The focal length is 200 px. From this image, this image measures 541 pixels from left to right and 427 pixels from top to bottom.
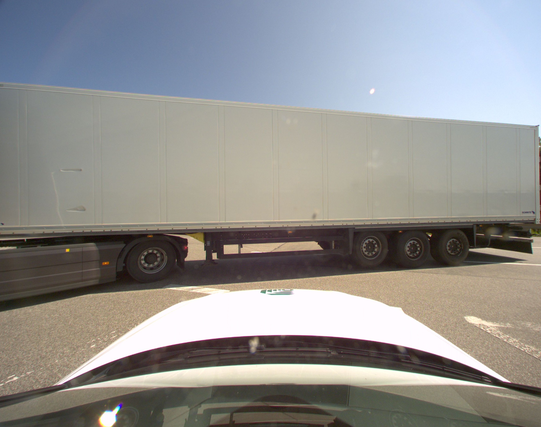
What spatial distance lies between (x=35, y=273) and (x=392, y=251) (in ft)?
25.7

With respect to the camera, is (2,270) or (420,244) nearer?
(2,270)

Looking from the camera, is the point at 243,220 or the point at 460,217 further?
the point at 460,217

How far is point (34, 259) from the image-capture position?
3.60 meters

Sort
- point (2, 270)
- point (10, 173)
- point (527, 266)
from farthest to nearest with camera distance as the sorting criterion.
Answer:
point (527, 266) > point (10, 173) > point (2, 270)

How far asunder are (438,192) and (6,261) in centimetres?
942

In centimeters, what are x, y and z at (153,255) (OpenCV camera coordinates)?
(-287, 102, 483)

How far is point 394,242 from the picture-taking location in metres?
5.53

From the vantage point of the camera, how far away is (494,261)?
593cm

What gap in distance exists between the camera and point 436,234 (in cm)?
577

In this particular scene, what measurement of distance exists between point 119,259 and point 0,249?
1.68 meters

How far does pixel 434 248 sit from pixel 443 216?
927 millimetres

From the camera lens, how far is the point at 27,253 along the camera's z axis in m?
3.68

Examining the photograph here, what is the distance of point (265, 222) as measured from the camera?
186 inches

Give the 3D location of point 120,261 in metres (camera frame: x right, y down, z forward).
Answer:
(-3.29, 1.04, 4.31)

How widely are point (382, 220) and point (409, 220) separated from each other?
2.66 ft

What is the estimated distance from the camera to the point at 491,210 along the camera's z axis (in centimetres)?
584

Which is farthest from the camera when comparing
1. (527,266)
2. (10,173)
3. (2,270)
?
(527,266)

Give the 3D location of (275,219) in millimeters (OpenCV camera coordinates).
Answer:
(38, 174, 5110)

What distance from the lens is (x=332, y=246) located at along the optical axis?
726 centimetres

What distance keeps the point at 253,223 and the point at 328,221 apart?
5.99 feet

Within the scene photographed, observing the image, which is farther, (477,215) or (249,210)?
(477,215)

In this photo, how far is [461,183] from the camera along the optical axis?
566 centimetres
